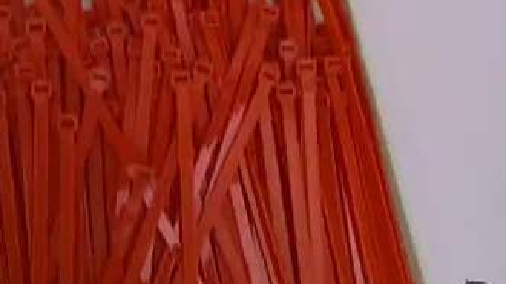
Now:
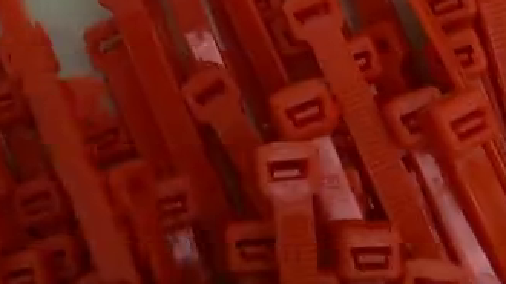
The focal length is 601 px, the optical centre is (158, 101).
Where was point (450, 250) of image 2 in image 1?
[198, 63]
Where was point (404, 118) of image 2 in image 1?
[192, 19]
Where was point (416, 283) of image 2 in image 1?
[183, 66]
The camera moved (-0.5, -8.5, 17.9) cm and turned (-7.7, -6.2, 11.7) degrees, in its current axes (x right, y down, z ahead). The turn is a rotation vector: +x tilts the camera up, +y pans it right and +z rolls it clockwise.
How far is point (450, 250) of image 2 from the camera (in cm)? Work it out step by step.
In image 1: (198, 63)
Lens distortion: small
With the camera's turn undone = (198, 63) rotated by (7.7, 6.2, -11.7) degrees = (248, -34)
Parallax in y = -34 − 250 = -284 px
Pixels from centre = -34 − 101 = -135 px
Depth = (focal length × move down − pixels from centre × move ahead) ÷ parallax = (601 × (-8.5) − (-135) × 17.9) ÷ (-284) = (-5108.5 − (-2416.5)) ÷ (-284) = -2692 ÷ (-284) = 9.5 cm
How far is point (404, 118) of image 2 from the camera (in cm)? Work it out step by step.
In image 1: (192, 19)
Lens distortion: small
With the camera's turn undone = (192, 19) rotated by (7.7, 6.2, -11.7) degrees = (233, -78)
Parallax in y = -78 − 118 = -196 px
Pixels from centre = -78 − 101 = -179 px
Depth = (focal length × move down − pixels from centre × move ahead) ÷ parallax = (601 × (-8.5) − (-179) × 17.9) ÷ (-196) = (-5108.5 − (-3204.1)) ÷ (-196) = -1904.4 ÷ (-196) = 9.7 cm
